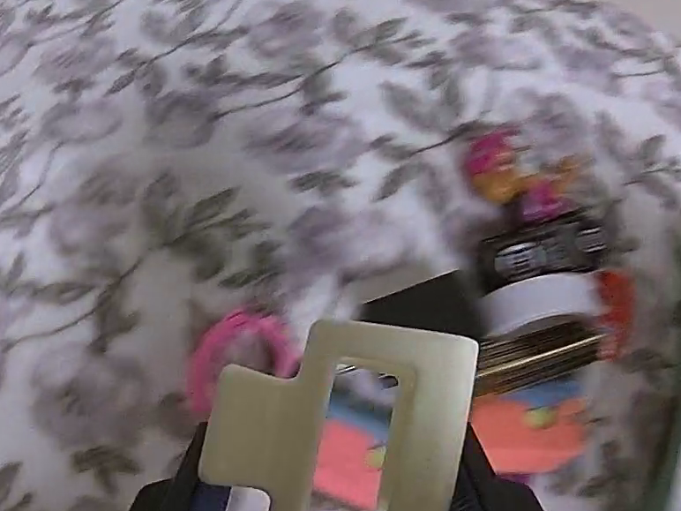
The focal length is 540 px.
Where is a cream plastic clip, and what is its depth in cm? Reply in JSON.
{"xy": [265, 425], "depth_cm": 9.5}
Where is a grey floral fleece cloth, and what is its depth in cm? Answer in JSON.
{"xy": [143, 119], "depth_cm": 33.7}
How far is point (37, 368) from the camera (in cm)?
26.6
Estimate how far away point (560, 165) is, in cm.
28.5
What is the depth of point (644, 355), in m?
0.267
